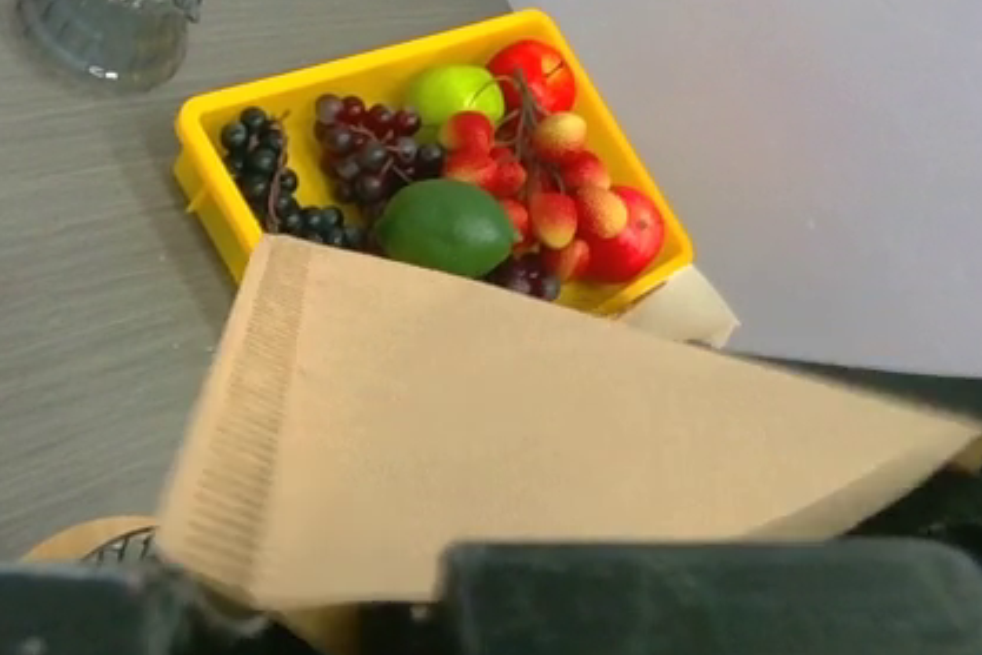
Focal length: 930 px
Query: What's the left-right separation from the fingertips to the mottled green fruit at pixel column 448, row 227?
Result: Roughly 52 millimetres to the right.
Query: In the approach direction, what's the distance between the fingertips and the mottled green fruit at pixel column 448, row 227?
Result: That'd be 319 millimetres.
